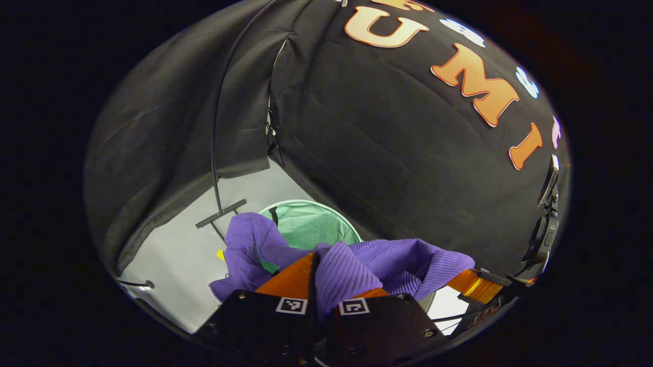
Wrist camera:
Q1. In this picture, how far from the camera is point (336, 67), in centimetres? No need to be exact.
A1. 42

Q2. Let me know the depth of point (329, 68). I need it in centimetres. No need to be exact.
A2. 43

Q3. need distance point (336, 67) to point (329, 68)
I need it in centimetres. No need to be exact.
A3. 3

